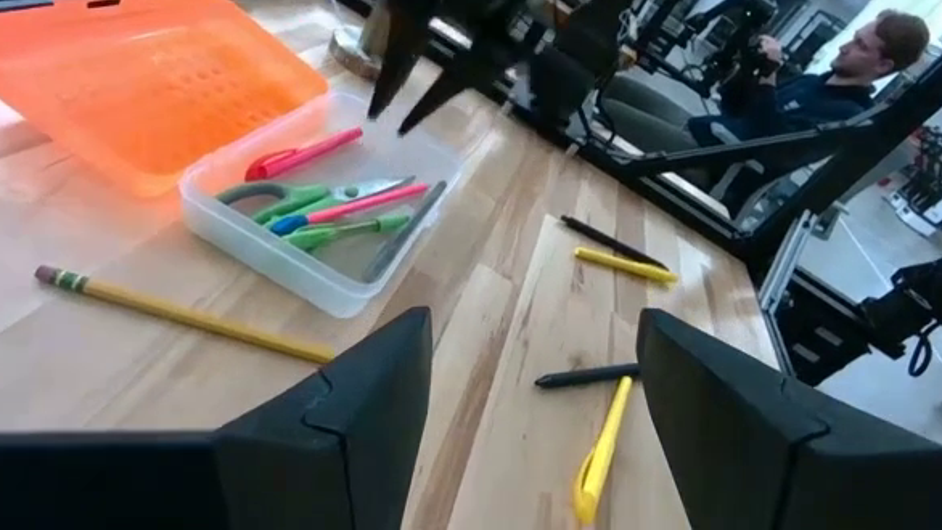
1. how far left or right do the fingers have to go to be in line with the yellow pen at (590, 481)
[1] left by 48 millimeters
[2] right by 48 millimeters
2
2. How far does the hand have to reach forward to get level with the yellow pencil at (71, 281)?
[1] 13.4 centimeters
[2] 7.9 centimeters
1
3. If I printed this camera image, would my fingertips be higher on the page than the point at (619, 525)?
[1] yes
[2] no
1
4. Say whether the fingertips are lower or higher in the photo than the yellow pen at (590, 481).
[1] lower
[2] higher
2
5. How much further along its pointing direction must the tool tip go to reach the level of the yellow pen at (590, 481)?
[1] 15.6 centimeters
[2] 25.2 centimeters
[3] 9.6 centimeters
1
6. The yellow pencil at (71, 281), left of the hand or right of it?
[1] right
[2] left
2
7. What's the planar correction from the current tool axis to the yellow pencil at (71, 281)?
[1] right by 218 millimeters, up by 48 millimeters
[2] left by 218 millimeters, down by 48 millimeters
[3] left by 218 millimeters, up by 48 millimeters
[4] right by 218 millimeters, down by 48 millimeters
2
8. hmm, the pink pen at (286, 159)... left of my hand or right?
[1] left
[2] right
1
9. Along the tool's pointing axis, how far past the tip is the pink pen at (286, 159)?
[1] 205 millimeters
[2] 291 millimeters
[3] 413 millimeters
2
